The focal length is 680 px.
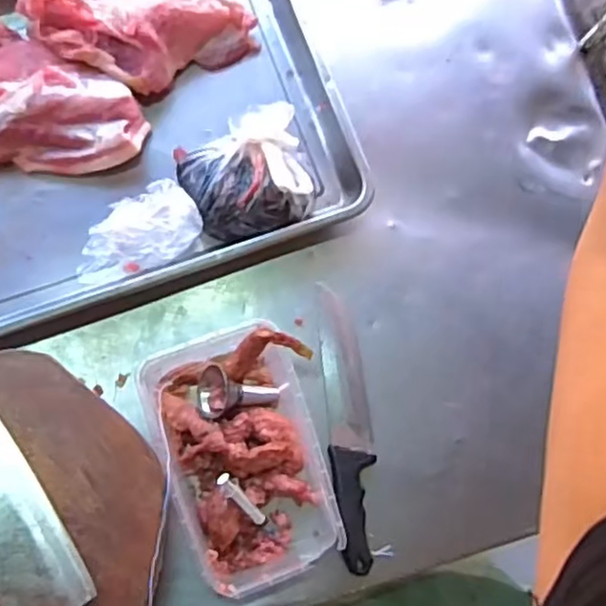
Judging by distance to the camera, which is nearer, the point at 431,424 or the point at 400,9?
the point at 431,424

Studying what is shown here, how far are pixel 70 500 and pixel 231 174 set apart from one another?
37.8cm

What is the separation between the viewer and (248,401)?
0.71m

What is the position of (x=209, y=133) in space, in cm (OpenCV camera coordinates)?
(-11.2, -19.8, 81.7)

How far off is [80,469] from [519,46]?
0.73 meters

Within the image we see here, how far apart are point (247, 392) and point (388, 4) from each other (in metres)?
0.52

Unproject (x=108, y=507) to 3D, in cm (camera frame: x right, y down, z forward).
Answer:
(-18.3, 19.2, 60.7)

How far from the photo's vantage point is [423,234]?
81.3 cm

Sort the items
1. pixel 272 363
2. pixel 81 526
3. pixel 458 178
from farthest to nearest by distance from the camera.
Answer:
pixel 458 178
pixel 272 363
pixel 81 526

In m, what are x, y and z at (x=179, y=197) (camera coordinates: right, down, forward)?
(-0.133, -0.111, 0.729)

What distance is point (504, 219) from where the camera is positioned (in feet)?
2.74

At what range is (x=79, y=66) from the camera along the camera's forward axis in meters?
0.74

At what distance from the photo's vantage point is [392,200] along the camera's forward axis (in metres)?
0.81

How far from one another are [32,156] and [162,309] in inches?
8.64

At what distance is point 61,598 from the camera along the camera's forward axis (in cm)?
57.1

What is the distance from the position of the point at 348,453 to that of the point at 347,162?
1.071ft

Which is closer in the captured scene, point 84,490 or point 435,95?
point 84,490

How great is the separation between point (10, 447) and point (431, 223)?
52.2cm

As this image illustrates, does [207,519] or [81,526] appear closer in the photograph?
[81,526]

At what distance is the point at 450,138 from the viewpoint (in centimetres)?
82.5

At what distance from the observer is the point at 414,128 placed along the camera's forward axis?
81.7 centimetres

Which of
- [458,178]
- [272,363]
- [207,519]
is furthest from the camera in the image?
[458,178]

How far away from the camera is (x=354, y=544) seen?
0.72m
